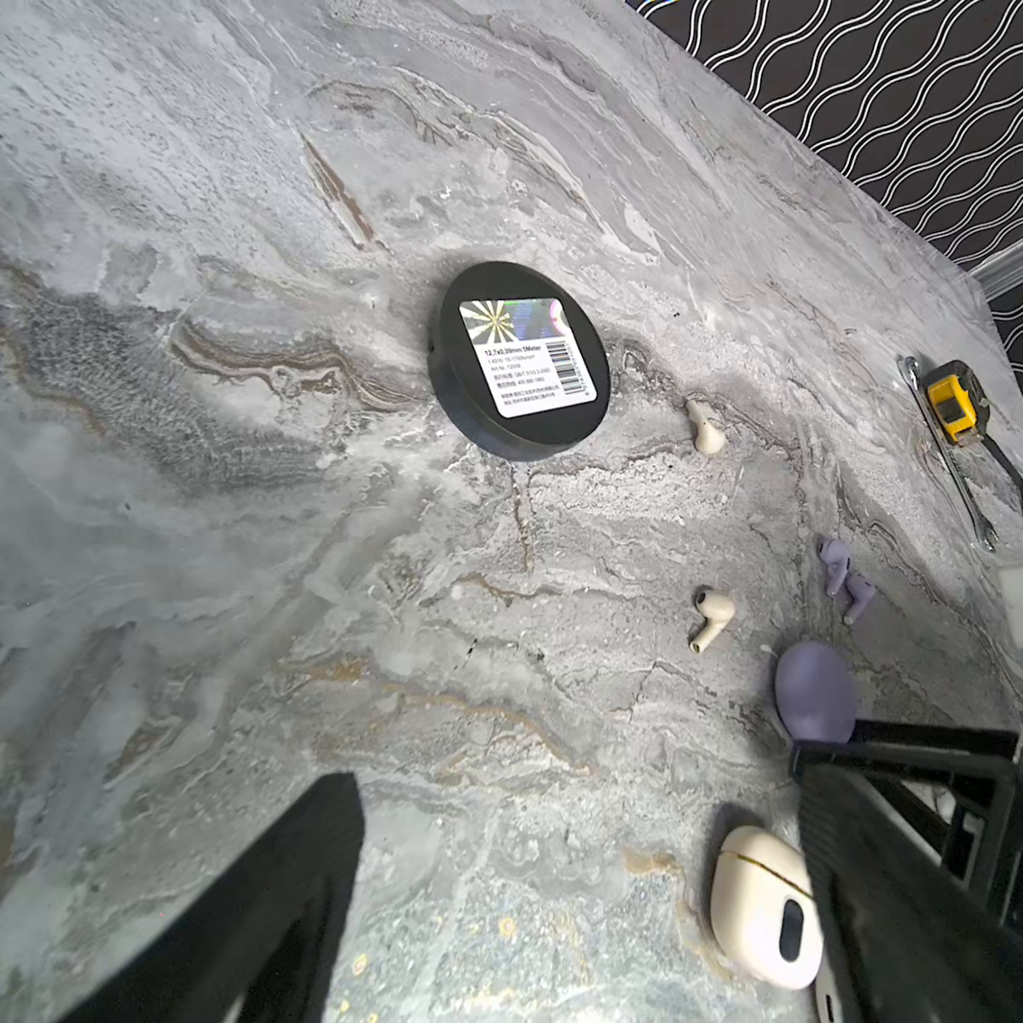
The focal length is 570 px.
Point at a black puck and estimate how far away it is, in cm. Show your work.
Pixel: (517, 353)
Endpoints: (459, 275), (569, 446)
Span in pixels = √((569 − 459)² + (446 − 275)²) = 203 px
Physical span ≈ 7.9 cm
Depth = focal length × physical span ÷ span in pixels = 570 × 7.9 ÷ 203 = 22.2 cm
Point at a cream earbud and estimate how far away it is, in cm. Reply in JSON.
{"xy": [716, 605], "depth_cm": 27.4}
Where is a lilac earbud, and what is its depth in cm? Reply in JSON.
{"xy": [830, 548], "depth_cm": 35.1}
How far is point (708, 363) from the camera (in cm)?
35.7
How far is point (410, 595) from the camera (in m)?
0.20
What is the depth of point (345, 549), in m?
0.20
